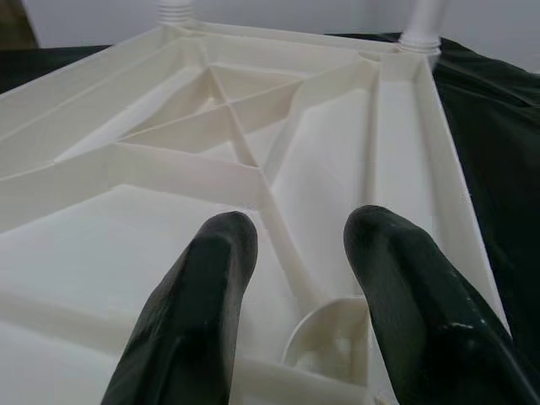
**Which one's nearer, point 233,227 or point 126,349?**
Point 126,349

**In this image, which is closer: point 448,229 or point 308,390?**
Point 308,390

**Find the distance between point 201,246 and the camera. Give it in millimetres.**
Approx. 71 millimeters

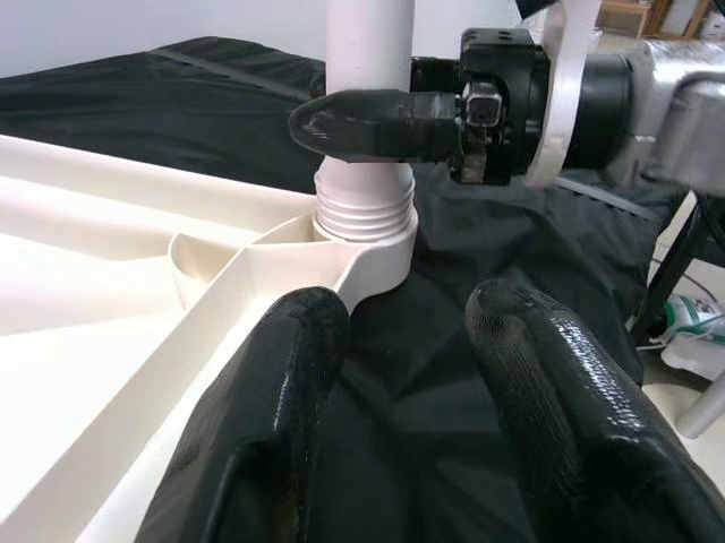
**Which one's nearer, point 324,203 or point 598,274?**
Point 324,203

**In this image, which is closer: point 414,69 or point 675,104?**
Point 675,104

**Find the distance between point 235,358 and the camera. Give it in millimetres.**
Approx. 76 millimeters

